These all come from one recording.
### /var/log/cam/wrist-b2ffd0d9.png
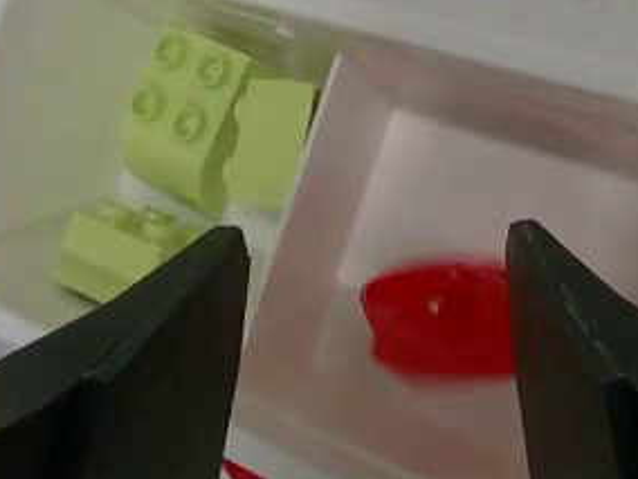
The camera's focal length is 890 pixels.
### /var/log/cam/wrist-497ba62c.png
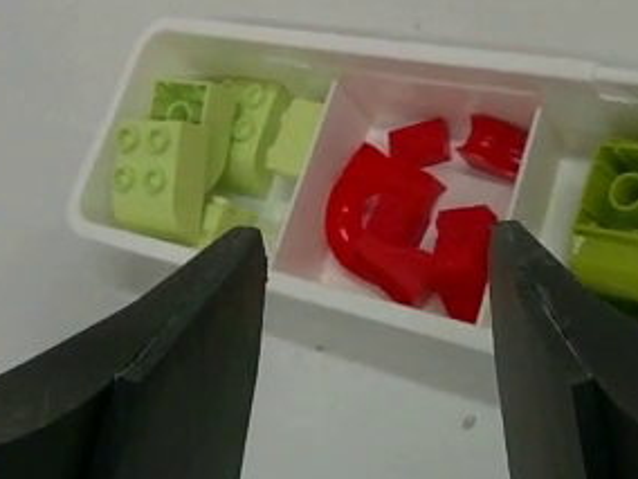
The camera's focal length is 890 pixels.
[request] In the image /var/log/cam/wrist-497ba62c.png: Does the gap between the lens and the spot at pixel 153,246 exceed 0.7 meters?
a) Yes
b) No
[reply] b
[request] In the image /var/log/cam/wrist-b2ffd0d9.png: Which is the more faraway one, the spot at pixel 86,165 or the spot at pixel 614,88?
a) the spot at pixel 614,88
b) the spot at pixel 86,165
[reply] b
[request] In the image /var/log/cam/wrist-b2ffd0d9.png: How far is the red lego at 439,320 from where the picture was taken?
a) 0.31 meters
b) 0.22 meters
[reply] b
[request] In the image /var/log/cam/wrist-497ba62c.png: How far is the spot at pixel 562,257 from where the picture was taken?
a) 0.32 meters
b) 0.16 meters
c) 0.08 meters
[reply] a
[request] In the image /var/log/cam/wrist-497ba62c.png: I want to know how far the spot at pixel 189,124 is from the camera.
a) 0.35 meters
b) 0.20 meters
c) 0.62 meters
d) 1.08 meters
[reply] a
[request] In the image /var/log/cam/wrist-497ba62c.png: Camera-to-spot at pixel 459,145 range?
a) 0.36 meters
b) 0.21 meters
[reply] a
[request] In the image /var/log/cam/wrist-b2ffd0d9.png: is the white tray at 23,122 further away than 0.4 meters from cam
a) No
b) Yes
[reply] a
